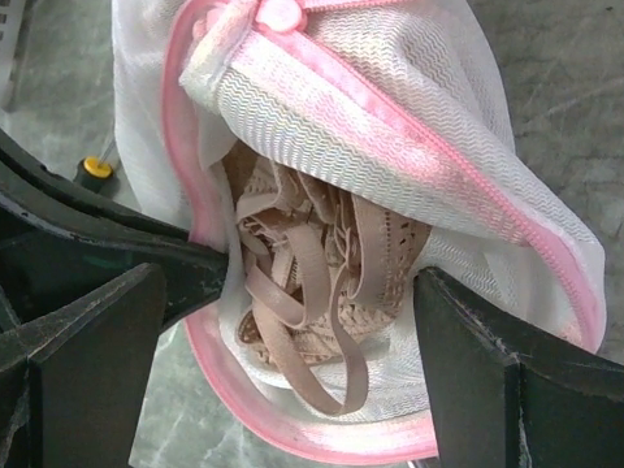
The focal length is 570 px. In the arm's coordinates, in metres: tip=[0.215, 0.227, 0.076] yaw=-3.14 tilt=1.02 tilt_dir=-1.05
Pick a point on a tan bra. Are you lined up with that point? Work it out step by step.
Tan bra: pixel (333, 248)
Spot straight below the gripper: (334, 270)
Error right in the picture ≈ -0.002 m
Error up in the picture ≈ 0.006 m
Picture right, in the arm's axes = (cos(yaw), sin(yaw)) = (cos(-3.14), sin(-3.14)) = (-1.000, -0.002)
Picture up, in the arm's axes = (-sin(yaw), cos(yaw)) = (0.002, -1.000)
Move = error right * picture right + error up * picture up = -0.002 * (-1.000, -0.002) + 0.006 * (0.002, -1.000) = (0.002, -0.006) m
Target = tip + move = (0.215, 0.227) + (0.002, -0.006) = (0.217, 0.221) m
Length of the move = sqrt(0.002^2 + (-0.006)^2) = 0.006 m
Lined up (within 0.02 m)? 0.006 < 0.02, so yes
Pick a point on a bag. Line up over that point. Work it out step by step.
Bag: pixel (317, 139)
Spot straight below the gripper: (334, 270)
Error right in the picture ≈ 0.017 m (as if seen from straight overhead; perspective puts the point's pixel left of the landing spot)
Error up in the picture ≈ 0.035 m
Picture right, in the arm's axes = (cos(yaw), sin(yaw)) = (cos(-3.14), sin(-3.14)) = (-1.000, -0.002)
Picture up, in the arm's axes = (-sin(yaw), cos(yaw)) = (0.002, -1.000)
Move = error right * picture right + error up * picture up = 0.017 * (-1.000, -0.002) + 0.035 * (0.002, -1.000) = (-0.017, -0.035) m
Target = tip + move = (0.215, 0.227) + (-0.017, -0.035) = (0.198, 0.192) m
Length of the move = sqrt((-0.017)^2 + (-0.035)^2) = 0.039 m
Lined up before moving (within 0.02 m)? 0.039 >= 0.02, so no
